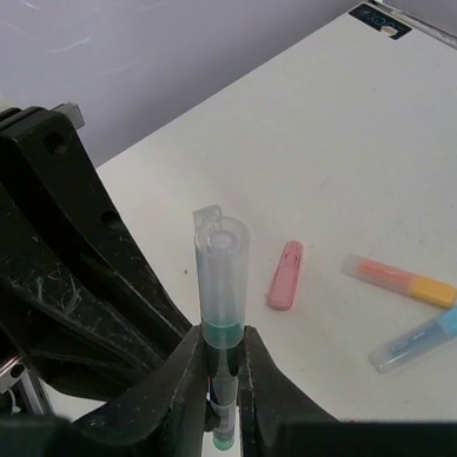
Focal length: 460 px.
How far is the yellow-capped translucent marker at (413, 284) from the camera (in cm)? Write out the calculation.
Real size ≈ 12.2 cm
Edges: (344, 262), (456, 299)
Apparent size = √((456 - 344)² + (299 - 262)²) = 118 px
Depth = focal length · real size / apparent size = 460 · 12.2 / 118 = 47.6 cm
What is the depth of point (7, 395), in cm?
49.2
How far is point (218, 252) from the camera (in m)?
0.094
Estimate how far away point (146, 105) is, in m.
0.711
